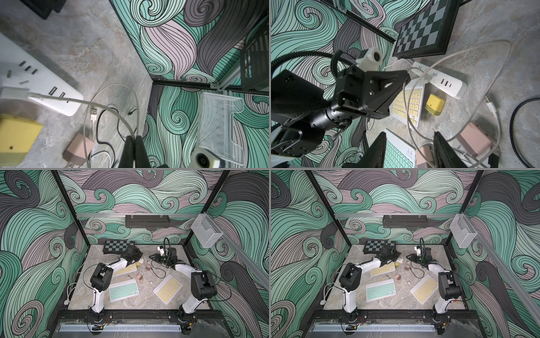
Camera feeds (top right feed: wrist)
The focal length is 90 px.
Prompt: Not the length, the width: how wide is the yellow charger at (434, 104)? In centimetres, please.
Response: 4.3

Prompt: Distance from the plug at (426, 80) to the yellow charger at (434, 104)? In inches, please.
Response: 2.9

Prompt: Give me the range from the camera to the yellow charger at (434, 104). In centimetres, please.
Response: 25.4

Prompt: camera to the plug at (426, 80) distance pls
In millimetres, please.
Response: 291

